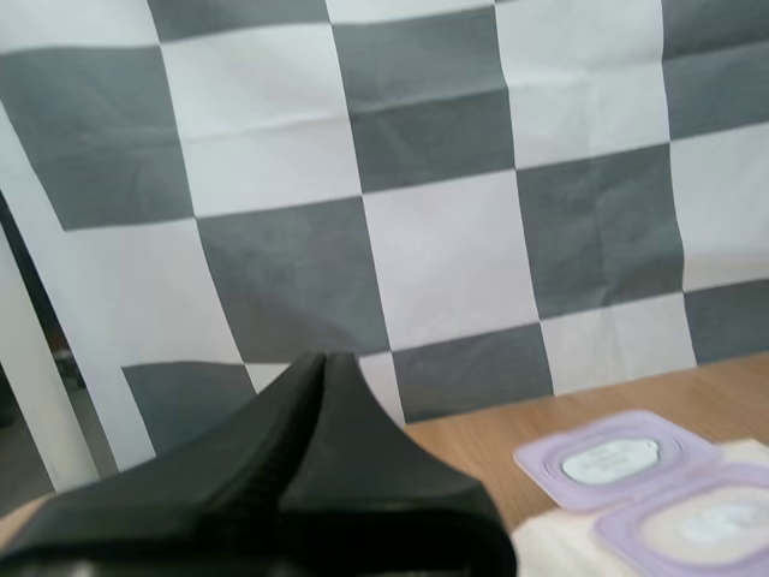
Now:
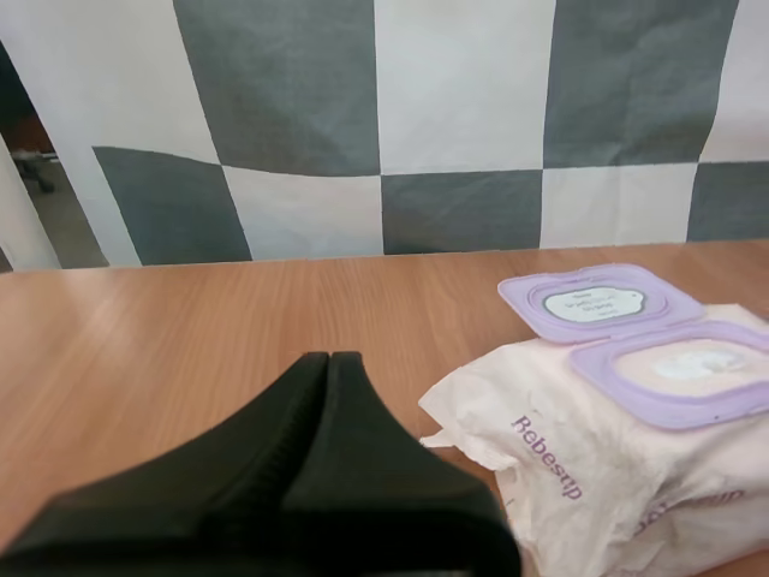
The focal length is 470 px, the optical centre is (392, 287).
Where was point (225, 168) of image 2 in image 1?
[248, 367]
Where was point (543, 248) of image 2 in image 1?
[557, 394]
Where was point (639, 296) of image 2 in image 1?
[653, 444]
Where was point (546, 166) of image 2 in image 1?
[542, 317]
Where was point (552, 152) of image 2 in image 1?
[544, 303]
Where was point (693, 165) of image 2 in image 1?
[679, 295]
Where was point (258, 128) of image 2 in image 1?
[276, 327]
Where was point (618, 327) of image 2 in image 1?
[637, 485]
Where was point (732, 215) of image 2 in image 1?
[733, 334]
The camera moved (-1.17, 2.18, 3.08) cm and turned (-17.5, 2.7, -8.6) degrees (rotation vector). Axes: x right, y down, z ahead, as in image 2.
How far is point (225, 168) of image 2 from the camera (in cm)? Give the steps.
Same point in image 1: (248, 367)
Lens distortion: small
With the camera's turn undone = (248, 367) rotated by (17.5, -2.7, 8.6) degrees = (223, 198)
Parallax in y = 198 - 168 = 30 px
Pixels from centre = 198 - 287 = -89 px
Depth = (focal length * move down - pixels from centre * move ahead) / parallax = (470 * 2.18 - (-89) * 3.08) / 30 = (1024.6 - (-274.12)) / 30 = 1298.72 / 30 = 43.3 cm
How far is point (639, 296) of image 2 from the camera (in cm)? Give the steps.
Same point in image 1: (653, 444)
Lens distortion: small
With the camera's turn undone = (653, 444) rotated by (17.5, -2.7, 8.6) degrees = (596, 326)
Parallax in x = 596 - 639 = -43 px
Pixels from centre = 596 - 392 = 204 px
Depth = (focal length * move right - pixels from centre * move ahead) / parallax = (470 * (-1.17) - 204 * 3.08) / (-43) = (-549.9 - 628.32) / (-43) = -1178.22 / (-43) = 27.4 cm
